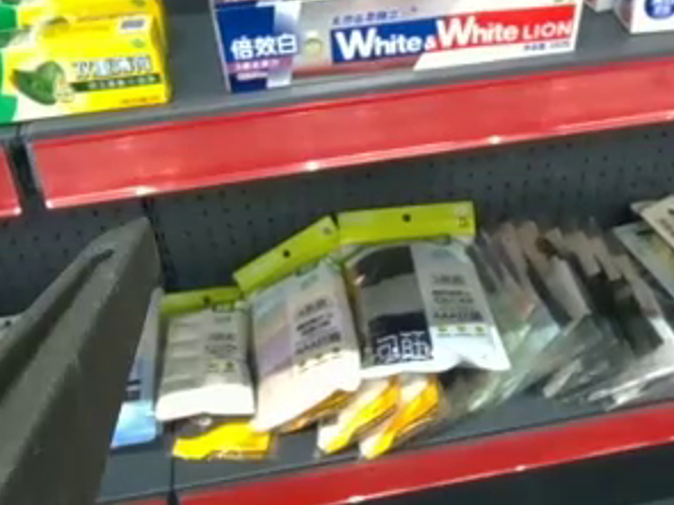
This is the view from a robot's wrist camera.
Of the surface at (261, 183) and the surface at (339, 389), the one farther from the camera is the surface at (261, 183).
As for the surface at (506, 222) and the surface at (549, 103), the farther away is the surface at (506, 222).
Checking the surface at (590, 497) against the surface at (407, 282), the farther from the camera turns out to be the surface at (590, 497).
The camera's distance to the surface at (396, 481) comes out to 75.6 centimeters.
